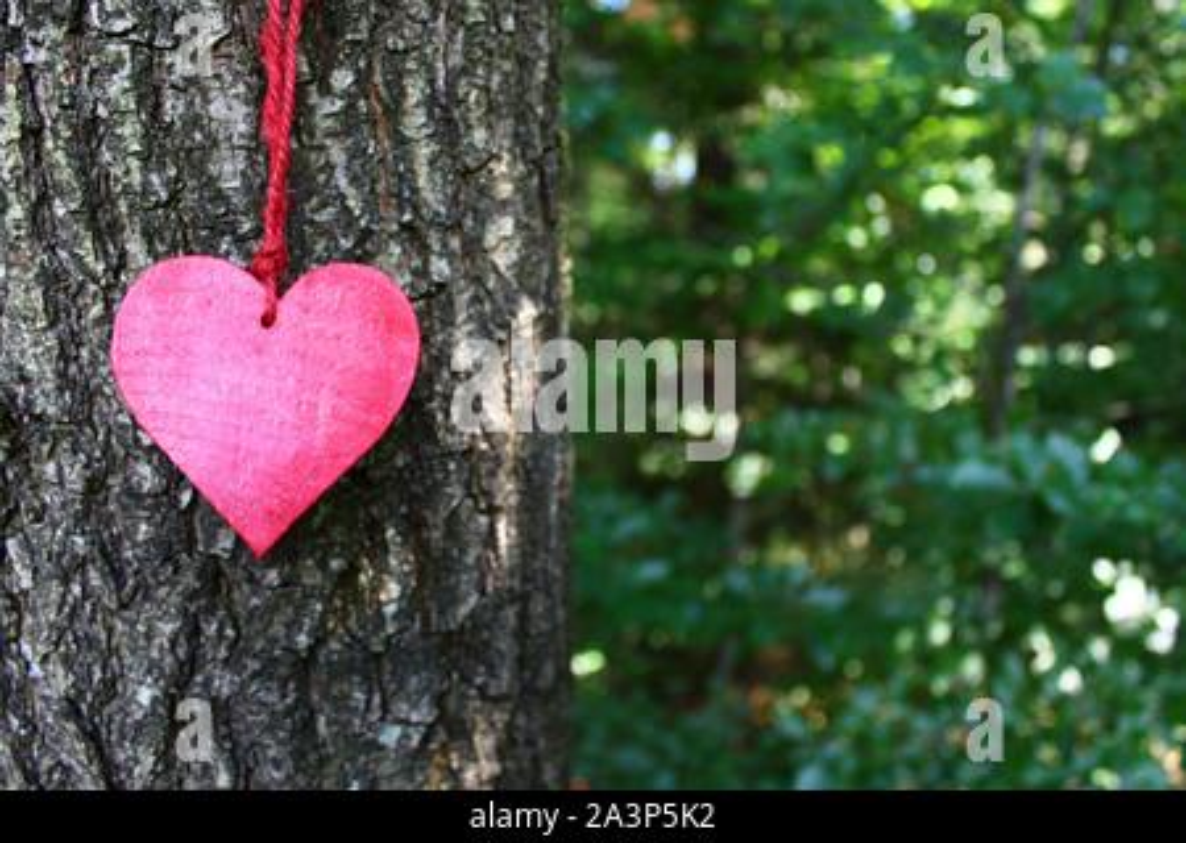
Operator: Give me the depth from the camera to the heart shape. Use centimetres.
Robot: 52.3 cm
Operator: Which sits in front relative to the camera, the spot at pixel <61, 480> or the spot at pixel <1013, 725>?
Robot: the spot at pixel <61, 480>
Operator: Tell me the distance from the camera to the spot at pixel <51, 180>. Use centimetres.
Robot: 52.2 cm
